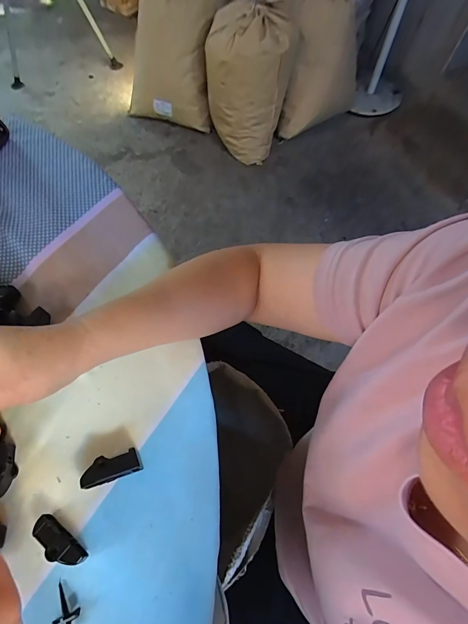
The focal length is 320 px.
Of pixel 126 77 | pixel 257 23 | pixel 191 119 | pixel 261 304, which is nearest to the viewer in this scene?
pixel 261 304

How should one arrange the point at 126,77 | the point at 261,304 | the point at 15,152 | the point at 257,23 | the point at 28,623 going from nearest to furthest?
the point at 28,623 < the point at 261,304 < the point at 15,152 < the point at 257,23 < the point at 126,77

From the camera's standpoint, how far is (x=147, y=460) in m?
0.259

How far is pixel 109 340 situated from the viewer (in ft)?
0.760

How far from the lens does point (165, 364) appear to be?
300 mm

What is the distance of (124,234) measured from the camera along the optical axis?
382mm

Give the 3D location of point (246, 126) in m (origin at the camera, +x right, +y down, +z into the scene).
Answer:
(0.043, -0.842, 1.682)

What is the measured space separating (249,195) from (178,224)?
403mm

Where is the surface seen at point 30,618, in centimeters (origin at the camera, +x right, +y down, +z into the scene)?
(-14.6, 22.1, 18.7)

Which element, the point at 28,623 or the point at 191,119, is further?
the point at 191,119

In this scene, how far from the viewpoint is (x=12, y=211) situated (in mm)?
395

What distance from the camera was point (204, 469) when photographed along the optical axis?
0.265 metres

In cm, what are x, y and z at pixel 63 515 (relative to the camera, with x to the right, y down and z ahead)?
(-13.9, 16.6, 22.7)

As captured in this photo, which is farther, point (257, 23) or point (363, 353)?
point (257, 23)

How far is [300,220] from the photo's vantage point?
1.626m

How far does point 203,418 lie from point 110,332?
0.390 ft

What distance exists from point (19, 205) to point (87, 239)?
0.404ft

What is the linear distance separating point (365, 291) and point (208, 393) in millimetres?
156

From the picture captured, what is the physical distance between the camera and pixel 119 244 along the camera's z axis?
1.218ft

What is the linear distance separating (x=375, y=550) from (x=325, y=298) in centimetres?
19.4

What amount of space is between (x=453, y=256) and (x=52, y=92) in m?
2.683

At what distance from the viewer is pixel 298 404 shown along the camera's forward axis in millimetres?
509
